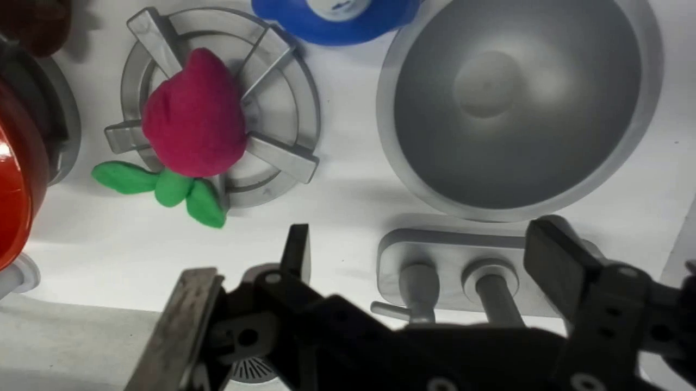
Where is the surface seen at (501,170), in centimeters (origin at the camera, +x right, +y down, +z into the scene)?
(10.1, -1.8, 26.5)

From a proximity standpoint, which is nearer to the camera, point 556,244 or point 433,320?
point 556,244

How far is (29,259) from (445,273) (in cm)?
34.5

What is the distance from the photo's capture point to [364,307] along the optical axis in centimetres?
32.5

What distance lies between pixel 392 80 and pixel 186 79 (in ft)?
0.385

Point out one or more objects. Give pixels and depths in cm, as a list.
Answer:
- sink (489, 179): 26.8 cm
- base plate (449, 275): 28.2 cm
- handle (418, 286): 26.3 cm
- tap spout (499, 300): 24.9 cm

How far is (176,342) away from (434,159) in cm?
20.8

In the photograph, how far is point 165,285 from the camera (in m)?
0.336

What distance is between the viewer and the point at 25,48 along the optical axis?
23.7 centimetres

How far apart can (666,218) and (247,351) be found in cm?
28.9

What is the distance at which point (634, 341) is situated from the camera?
82 millimetres

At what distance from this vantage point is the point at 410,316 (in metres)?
0.243

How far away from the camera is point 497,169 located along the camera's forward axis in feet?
0.870

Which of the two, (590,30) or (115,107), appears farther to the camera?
(115,107)

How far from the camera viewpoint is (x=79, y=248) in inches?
12.99

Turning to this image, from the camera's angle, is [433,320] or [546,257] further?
[433,320]

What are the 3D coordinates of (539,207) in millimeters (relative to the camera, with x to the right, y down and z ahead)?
(128, 7, 269)

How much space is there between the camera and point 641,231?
0.275m
